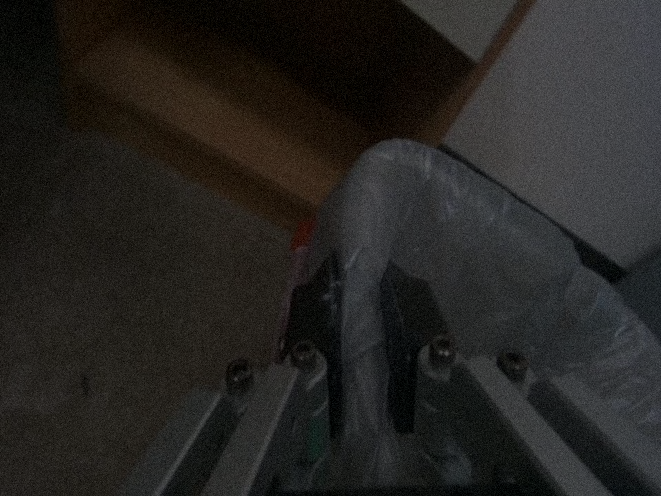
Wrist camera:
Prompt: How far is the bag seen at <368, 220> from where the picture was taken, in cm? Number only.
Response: 14.9

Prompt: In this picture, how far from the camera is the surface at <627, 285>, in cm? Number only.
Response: 58.2

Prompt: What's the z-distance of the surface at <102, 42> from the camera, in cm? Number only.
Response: 39.6

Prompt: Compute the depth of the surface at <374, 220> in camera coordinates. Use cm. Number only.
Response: 15.0

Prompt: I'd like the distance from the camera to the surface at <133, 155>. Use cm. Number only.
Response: 42.1

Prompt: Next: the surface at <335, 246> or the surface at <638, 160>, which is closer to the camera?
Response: surface at <335, 246>

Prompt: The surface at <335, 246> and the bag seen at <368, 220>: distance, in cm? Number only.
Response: 1.7

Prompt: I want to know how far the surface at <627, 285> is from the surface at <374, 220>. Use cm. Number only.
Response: 66.4

